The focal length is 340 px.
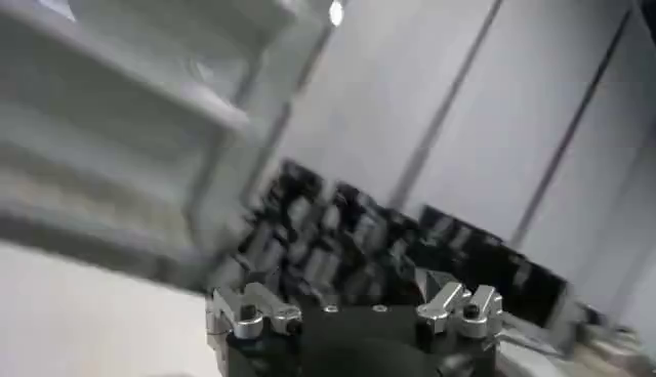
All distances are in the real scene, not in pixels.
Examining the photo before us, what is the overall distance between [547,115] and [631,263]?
228.4 centimetres

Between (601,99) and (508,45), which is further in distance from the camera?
(601,99)

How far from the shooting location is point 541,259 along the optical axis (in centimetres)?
281.2

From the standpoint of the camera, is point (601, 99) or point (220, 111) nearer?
point (220, 111)

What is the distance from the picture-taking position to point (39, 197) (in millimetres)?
746

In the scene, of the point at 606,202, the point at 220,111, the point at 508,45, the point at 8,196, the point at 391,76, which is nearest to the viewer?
the point at 8,196

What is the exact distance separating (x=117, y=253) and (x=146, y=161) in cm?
30.7

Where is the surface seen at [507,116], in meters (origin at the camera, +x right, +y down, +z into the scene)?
(1.225, -0.526, 2.305)

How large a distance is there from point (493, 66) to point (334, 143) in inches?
48.87

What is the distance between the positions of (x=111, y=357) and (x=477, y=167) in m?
2.305

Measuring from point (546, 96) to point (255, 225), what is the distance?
2.394 metres

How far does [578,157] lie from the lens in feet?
9.073

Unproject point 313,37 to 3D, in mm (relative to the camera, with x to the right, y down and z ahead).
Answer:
(-40, -392, 850)

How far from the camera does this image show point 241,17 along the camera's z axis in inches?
44.98

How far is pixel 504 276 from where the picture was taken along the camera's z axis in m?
1.736

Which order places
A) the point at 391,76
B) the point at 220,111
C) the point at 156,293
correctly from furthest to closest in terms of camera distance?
1. the point at 391,76
2. the point at 220,111
3. the point at 156,293

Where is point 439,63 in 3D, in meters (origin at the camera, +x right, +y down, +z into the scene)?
(0.633, -0.748, 1.938)

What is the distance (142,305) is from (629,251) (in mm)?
4554

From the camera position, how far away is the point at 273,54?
1140mm

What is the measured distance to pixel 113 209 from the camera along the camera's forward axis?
880 mm

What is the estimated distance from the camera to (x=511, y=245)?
8.551ft

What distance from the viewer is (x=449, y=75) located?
1995 millimetres

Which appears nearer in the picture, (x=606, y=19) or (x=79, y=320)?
(x=79, y=320)
